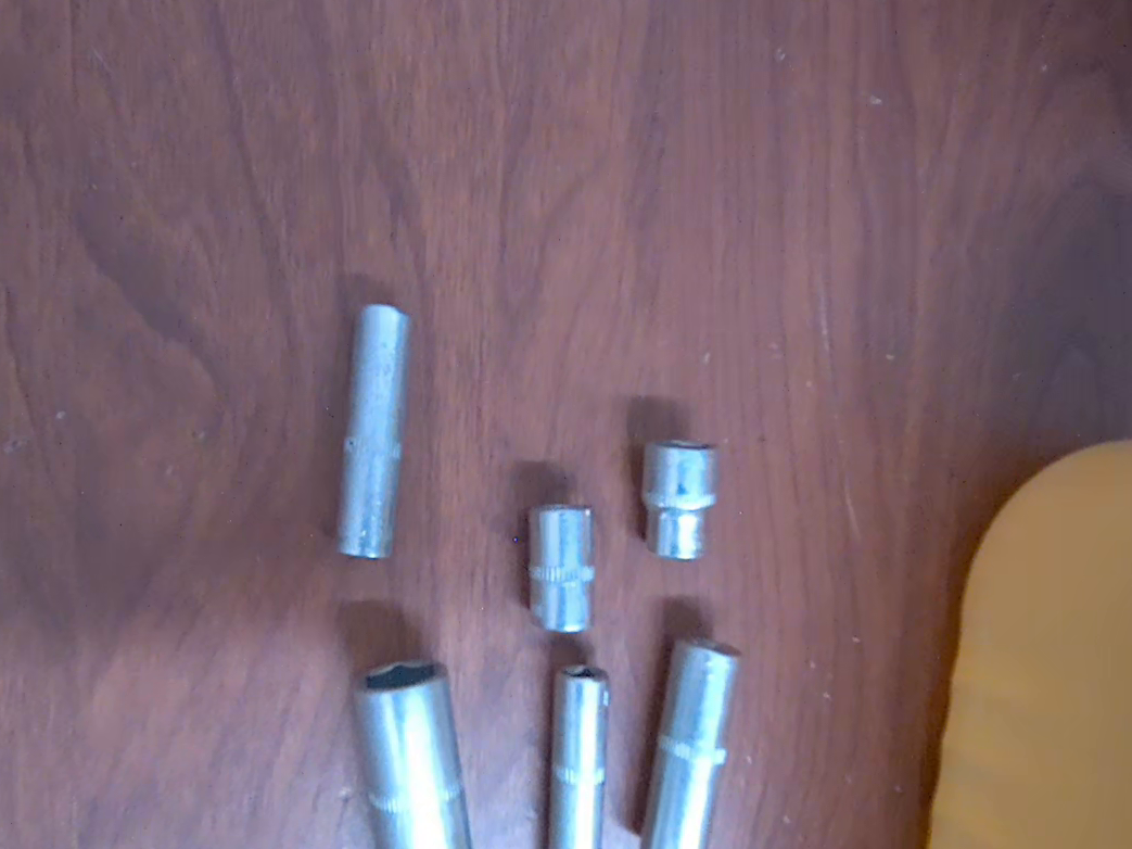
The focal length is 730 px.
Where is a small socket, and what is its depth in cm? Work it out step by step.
Location: (678, 490)
Edges: (678, 441), (678, 559)
Apparent size = 559 - 441 = 118 px
Actual size: about 2.4 cm
Distance from the camera = focal length * actual size / apparent size = 730 * 2.4 / 118 = 14.8 cm
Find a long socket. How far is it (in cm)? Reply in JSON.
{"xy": [381, 327], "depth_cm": 14.6}
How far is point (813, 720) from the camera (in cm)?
18.1
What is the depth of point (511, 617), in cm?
16.6
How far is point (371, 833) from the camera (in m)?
0.163
